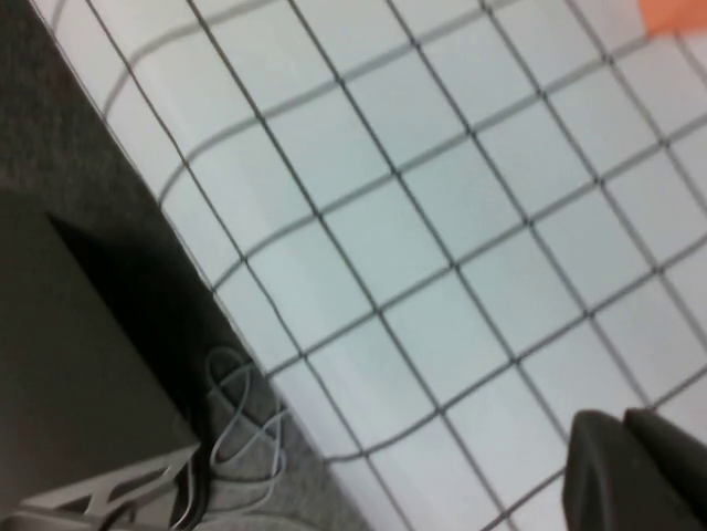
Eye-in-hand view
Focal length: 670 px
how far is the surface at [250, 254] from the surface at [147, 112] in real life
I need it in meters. 0.076
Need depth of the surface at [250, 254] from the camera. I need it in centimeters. 27.6
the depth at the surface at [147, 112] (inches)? 11.3
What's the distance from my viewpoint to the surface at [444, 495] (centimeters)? 27.1
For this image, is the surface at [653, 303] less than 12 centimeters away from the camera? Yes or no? No
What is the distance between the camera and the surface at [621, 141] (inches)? 12.2
